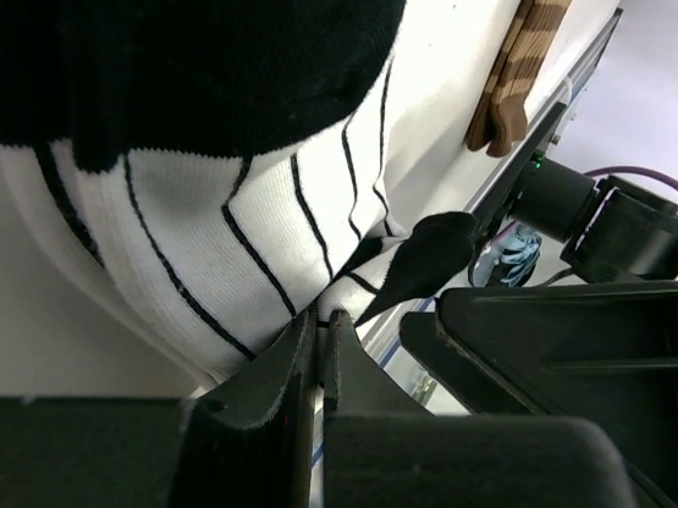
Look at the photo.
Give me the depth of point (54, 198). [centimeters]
around 6.4 cm
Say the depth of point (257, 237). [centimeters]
around 10.0 cm
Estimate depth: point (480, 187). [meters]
around 0.356 m
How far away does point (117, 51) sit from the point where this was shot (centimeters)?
around 5.8 cm
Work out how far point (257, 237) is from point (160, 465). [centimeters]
around 7.1 cm
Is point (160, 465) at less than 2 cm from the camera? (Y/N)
N
